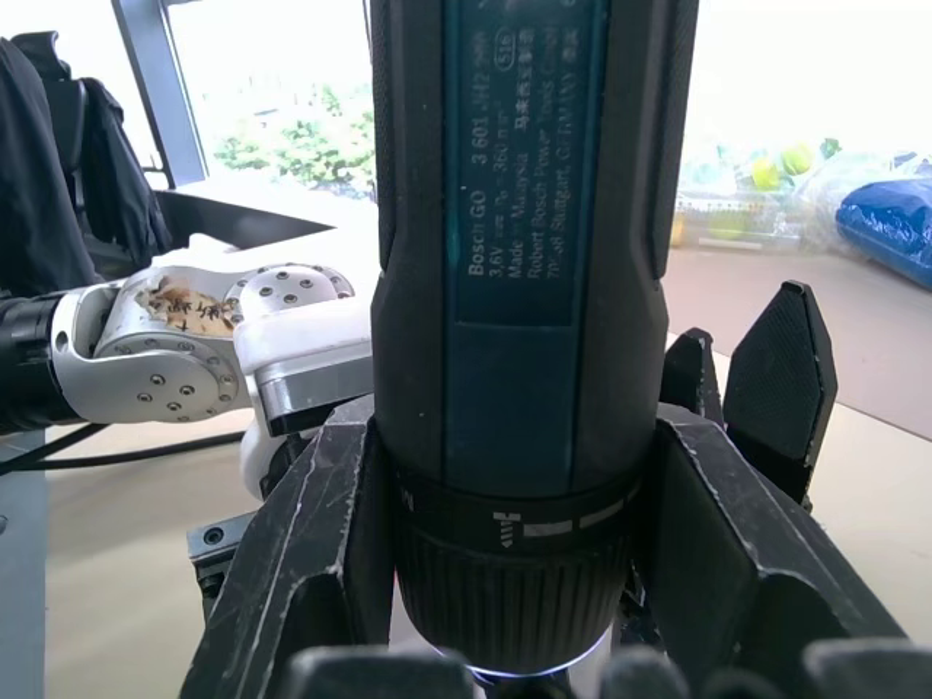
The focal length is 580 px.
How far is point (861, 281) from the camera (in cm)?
48.4
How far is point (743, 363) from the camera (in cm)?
17.9
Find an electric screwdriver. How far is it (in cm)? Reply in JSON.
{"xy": [529, 115], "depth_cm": 5.8}
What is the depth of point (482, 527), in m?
0.071
